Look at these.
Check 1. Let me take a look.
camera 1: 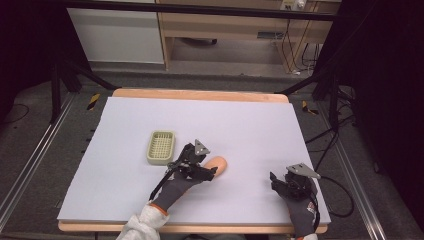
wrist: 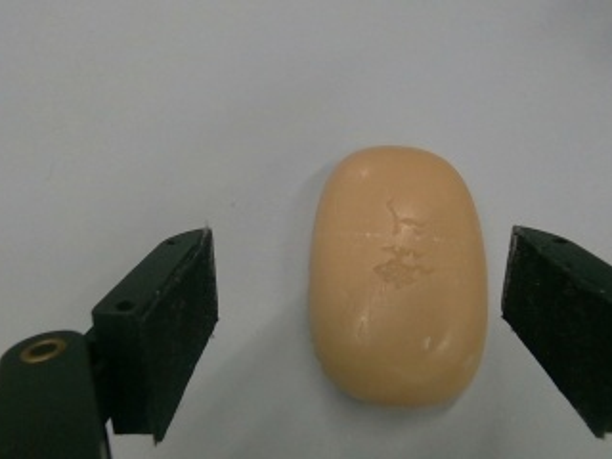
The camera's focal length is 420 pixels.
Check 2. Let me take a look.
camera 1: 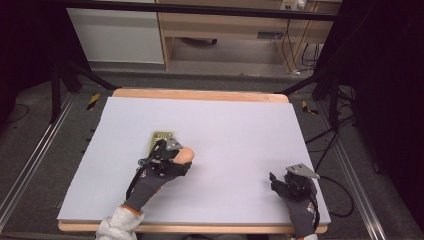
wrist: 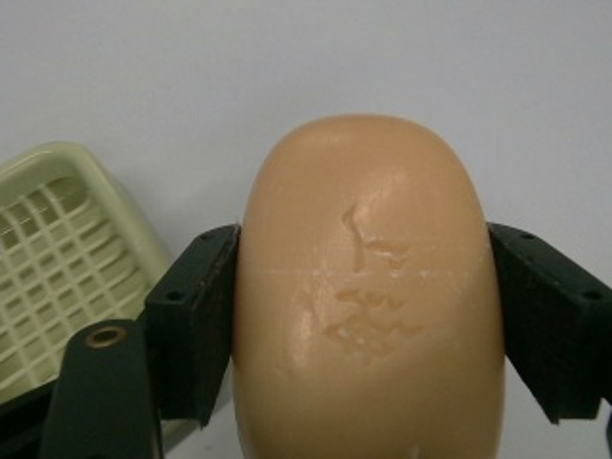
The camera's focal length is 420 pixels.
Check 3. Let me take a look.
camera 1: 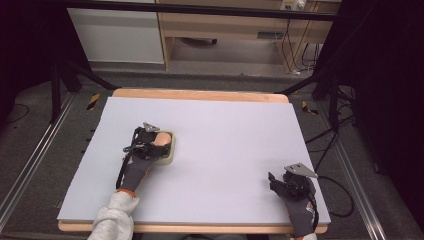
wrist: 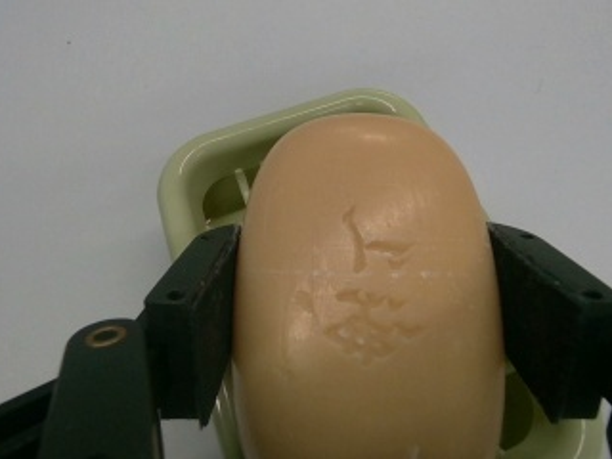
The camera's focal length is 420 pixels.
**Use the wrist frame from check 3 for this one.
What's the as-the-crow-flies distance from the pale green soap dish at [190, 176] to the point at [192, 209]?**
Approx. 0.010 m

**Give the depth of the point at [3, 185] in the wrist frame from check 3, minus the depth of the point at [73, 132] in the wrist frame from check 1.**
-0.027 m

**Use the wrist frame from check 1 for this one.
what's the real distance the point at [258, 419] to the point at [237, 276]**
Approx. 0.050 m

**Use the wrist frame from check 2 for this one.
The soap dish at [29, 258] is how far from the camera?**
Approx. 0.170 m

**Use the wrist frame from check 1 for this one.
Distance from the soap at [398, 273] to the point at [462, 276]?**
Approx. 0.020 m

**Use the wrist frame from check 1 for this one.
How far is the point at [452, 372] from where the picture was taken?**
Approx. 0.118 m

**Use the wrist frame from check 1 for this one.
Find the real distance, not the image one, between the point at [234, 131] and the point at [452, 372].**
Approx. 0.132 m

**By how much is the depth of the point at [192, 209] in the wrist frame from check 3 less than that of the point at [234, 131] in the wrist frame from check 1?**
0.065 m

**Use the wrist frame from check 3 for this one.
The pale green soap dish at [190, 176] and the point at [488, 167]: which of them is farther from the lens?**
The point at [488, 167]

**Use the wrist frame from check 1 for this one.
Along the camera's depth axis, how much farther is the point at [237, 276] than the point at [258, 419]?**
Approx. 0.023 m

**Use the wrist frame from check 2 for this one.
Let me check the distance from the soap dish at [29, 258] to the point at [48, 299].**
Approx. 0.021 m

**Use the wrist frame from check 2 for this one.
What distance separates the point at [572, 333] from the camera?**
Approx. 0.065 m

